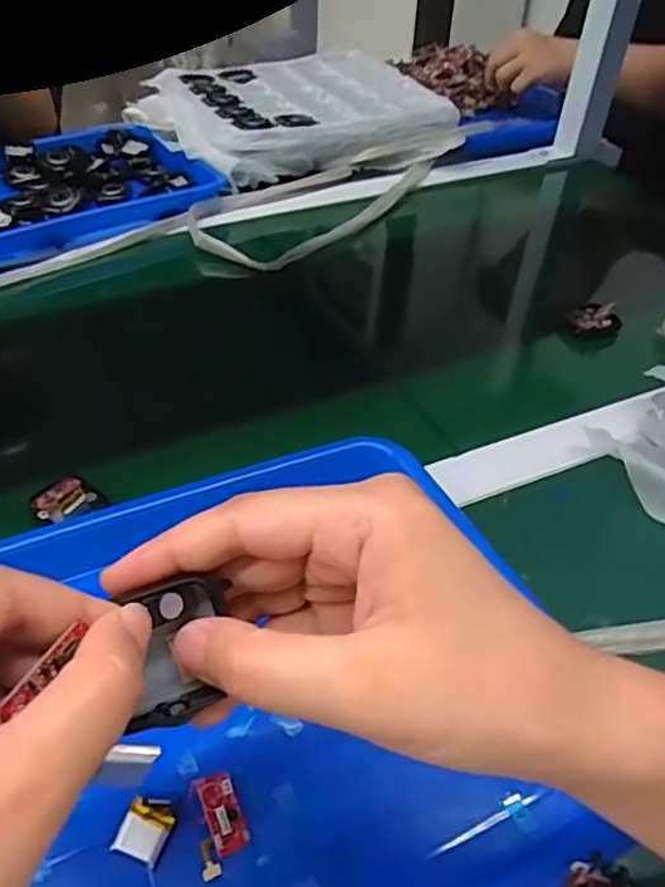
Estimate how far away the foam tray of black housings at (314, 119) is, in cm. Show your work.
Endpoints: (159, 131), (448, 100)
Real size ≈ 35.5 cm
Size in pixels = √((448 − 159)² + (131 − 100)²) = 291 px
Focal length ≈ 710 px
Distance = focal length × real size ÷ size in pixels = 710 × 35.5 ÷ 291 = 86.6 cm
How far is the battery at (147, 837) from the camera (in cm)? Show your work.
Endpoints: (165, 800), (136, 861)
Real size ≈ 2.7 cm
Size in pixels = √((165 − 136)² + (861 − 800)²) = 68 px
Distance = focal length × real size ÷ size in pixels = 710 × 2.7 ÷ 68 = 28.2 cm
